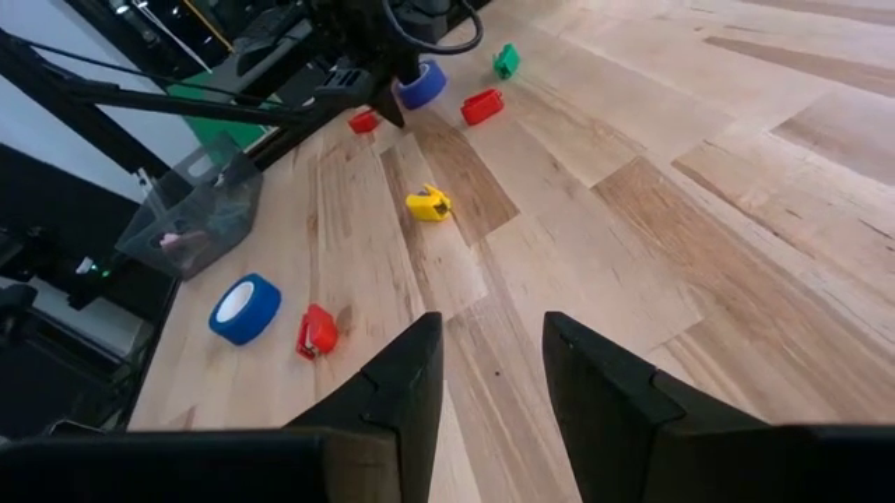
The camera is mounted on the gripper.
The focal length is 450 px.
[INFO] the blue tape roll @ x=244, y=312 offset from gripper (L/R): 7.6 inches left
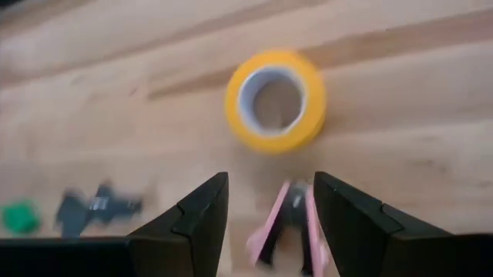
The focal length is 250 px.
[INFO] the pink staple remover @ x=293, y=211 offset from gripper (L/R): 0.7 inches right
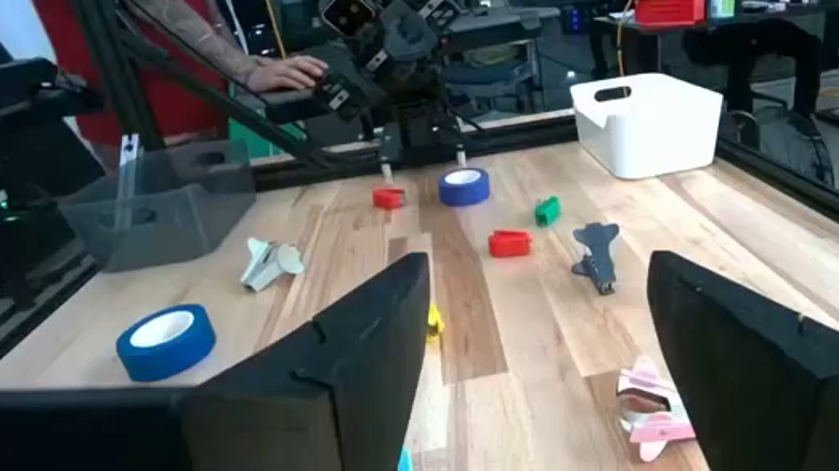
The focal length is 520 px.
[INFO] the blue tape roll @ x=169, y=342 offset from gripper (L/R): 9.8 inches left
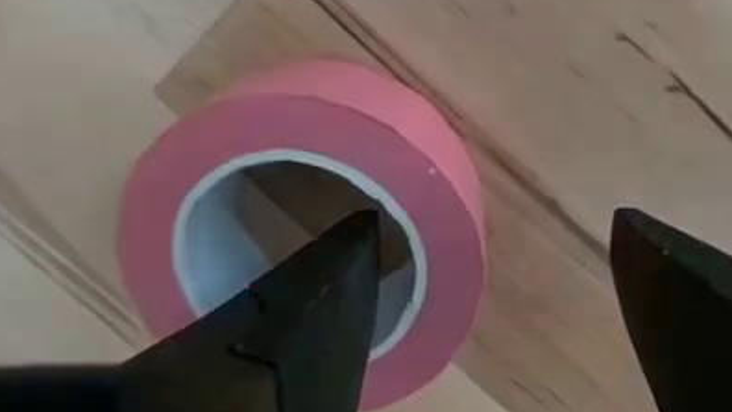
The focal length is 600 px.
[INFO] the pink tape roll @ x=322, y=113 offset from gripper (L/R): 1.2 inches left
